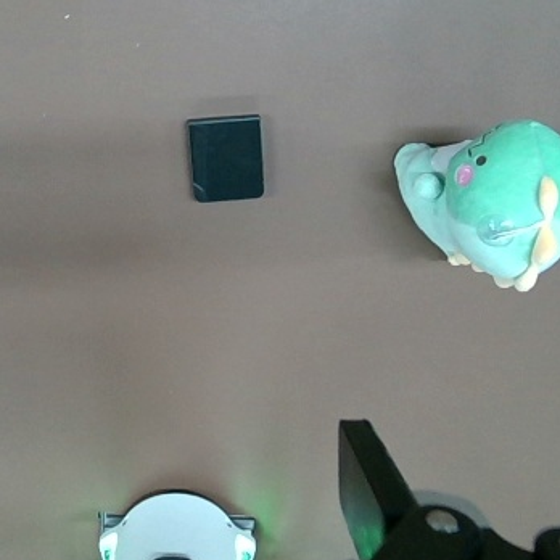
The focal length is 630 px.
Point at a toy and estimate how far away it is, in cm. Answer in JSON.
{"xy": [502, 197], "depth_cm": 46.2}
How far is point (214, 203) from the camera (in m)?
0.644
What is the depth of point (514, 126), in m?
0.476
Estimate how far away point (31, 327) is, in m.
0.686
